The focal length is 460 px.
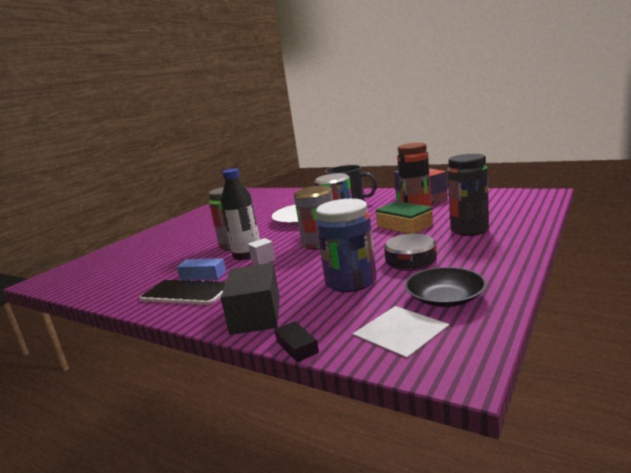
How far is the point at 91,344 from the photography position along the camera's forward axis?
2428 mm

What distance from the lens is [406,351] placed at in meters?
0.531

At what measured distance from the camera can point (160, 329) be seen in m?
0.676

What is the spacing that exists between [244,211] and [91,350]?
192.0 centimetres

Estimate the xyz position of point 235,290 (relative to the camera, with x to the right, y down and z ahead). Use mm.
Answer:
(-108, 73, 625)

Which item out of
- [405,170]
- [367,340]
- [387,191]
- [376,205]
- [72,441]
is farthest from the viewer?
[72,441]

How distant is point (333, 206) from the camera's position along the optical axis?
697 mm

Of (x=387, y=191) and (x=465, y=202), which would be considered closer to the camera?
(x=465, y=202)

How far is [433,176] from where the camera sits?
3.407 ft

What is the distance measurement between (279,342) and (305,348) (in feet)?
0.168

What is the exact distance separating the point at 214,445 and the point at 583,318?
5.290 ft

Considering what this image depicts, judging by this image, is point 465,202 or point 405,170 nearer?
point 465,202

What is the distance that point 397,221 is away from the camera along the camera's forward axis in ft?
2.999

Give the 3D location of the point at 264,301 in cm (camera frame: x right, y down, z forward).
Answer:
(-6.8, 8.7, 61.6)

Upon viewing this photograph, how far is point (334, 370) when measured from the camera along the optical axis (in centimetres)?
52.2

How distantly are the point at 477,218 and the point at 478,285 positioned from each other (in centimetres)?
22.9

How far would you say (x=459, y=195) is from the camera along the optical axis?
82.3 centimetres
